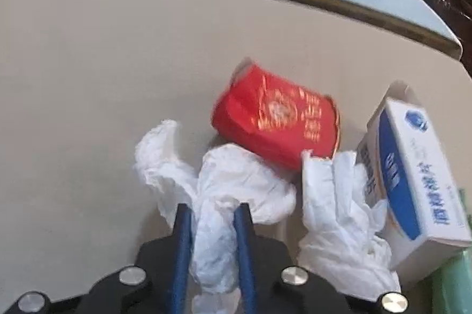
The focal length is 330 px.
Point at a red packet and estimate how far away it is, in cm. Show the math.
Pixel: (269, 114)
Edges: (223, 94), (338, 147)
Apparent span = sqrt((338 - 223)^2 + (147 - 94)^2) = 127 px
Real span: about 7.8 cm
Depth = focal length * real span / apparent span = 330 * 7.8 / 127 = 20.3 cm
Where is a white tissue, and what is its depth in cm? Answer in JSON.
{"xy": [343, 249], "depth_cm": 13.2}
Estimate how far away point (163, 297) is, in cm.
7.3
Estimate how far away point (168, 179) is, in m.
0.133
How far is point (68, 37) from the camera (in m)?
0.323
